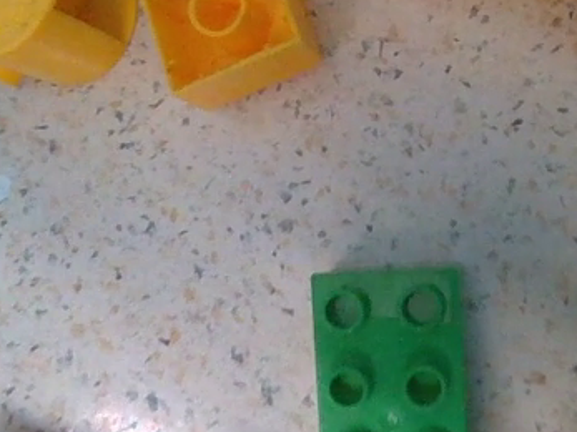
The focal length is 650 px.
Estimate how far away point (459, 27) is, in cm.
15.3
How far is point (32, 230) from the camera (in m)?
0.175
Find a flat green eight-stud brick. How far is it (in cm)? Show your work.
Location: (391, 416)
Endpoints: (319, 424), (467, 419)
Size in pixels = sqrt((467 - 319)^2 + (424 - 419)^2) = 148 px
Actual size ≈ 3.1 cm
Distance from the camera = focal length * actual size / size in pixels = 650 * 3.1 / 148 = 13.6 cm
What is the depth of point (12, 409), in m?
0.176
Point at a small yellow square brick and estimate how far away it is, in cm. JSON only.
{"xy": [225, 5], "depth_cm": 14.6}
